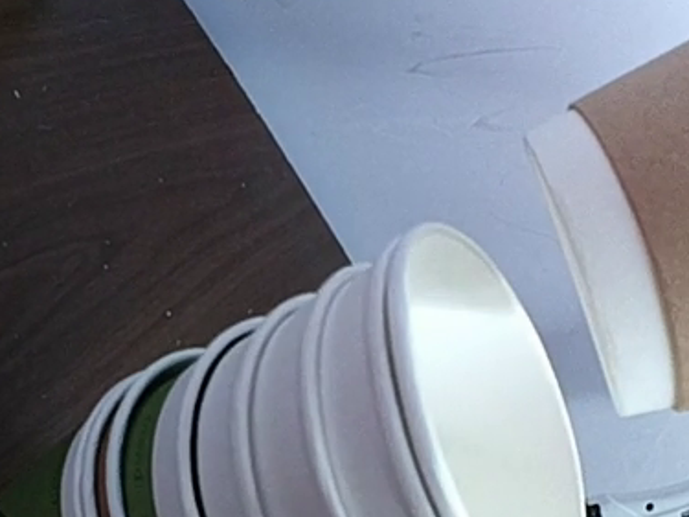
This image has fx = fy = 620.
distance from camera to the spot at (408, 107)? In cm, please.
57 cm
Estimate how far from the lens the spot at (601, 422) is. In cm, please.
60 cm
If you stretched a string from the spot at (247, 212) straight to the spot at (408, 107), how long would it be? In cm, please.
20 cm
